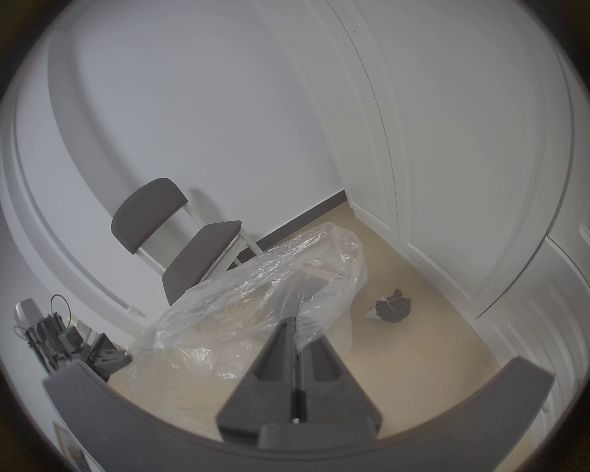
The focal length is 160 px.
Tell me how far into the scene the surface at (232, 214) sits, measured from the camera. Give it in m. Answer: 0.957 metres.
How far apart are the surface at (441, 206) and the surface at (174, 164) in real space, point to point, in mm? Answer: Best guess: 1141 millimetres.
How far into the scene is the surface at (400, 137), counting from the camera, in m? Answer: About 0.300 metres.
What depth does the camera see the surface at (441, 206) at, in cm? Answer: Its depth is about 29.3 centimetres.
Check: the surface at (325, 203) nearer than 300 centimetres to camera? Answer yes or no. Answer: Yes.
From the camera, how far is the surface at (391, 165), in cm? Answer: The surface at (391, 165) sits about 39.0 centimetres away.
